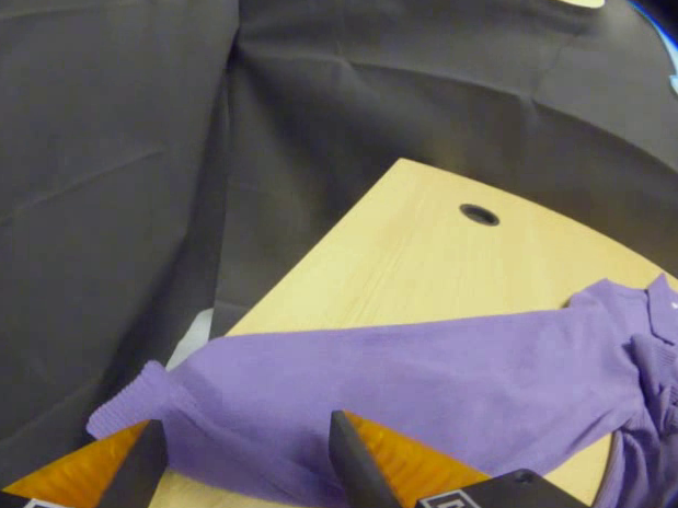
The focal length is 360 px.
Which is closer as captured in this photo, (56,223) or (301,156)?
(56,223)

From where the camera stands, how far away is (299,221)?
84.4 centimetres

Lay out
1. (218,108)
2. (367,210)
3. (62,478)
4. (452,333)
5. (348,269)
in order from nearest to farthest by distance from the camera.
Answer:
1. (62,478)
2. (452,333)
3. (348,269)
4. (367,210)
5. (218,108)

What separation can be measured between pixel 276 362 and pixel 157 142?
0.60m

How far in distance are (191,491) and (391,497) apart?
10.9 cm

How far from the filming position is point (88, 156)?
45.2 cm

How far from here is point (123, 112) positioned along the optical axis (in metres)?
0.49

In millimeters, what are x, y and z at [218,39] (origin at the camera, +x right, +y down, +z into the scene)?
(-230, -576, 642)

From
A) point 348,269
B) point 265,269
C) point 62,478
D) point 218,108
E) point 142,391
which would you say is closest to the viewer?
point 62,478

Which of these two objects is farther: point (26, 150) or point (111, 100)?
point (111, 100)

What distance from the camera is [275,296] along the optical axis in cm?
26.7

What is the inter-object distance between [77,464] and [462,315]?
27.6 centimetres

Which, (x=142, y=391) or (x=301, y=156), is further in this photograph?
(x=301, y=156)

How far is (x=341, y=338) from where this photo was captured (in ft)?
0.75

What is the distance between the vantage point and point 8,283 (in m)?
0.35

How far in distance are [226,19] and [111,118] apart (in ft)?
1.42

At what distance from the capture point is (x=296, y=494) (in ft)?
0.43

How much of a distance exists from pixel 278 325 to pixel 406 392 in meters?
0.10

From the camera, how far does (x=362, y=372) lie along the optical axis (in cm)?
20.7

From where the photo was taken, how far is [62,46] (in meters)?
0.33

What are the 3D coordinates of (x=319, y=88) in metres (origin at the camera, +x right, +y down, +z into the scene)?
(-0.018, -0.396, 0.667)

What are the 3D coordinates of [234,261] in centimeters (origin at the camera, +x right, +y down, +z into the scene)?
(-29.7, 2.2, 97.3)

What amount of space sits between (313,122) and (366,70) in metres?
0.18
